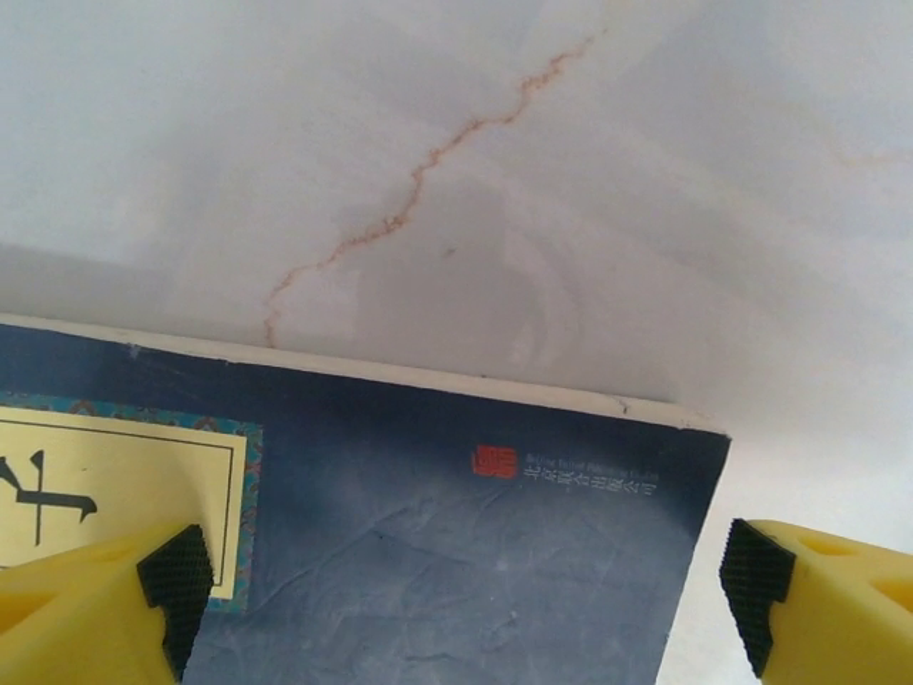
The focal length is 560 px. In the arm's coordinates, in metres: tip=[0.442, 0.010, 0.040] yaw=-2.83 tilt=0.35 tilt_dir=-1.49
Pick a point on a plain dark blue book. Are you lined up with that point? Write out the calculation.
Plain dark blue book: pixel (467, 531)
Spot straight below the gripper: (465, 537)
Error right in the picture ≈ 0.000 m
Error up in the picture ≈ 0.001 m
Picture right, in the arm's axes = (cos(yaw), sin(yaw)) = (cos(-2.83), sin(-2.83)) = (-0.952, -0.307)
Picture up, in the arm's axes = (-sin(yaw), cos(yaw)) = (0.307, -0.952)
Move = error right × picture right + error up × picture up = 0.000 × (-0.952, -0.307) + 0.001 × (0.307, -0.952) = (0.000, -0.001) m
New position = tip + move = (0.442, 0.010) + (0.000, -0.001) = (0.442, 0.009) m
Length of the move = √(0.000² + (-0.001)²) = 0.001 m
Lined up (within 0.02 m)? 0.001 < 0.02, so yes
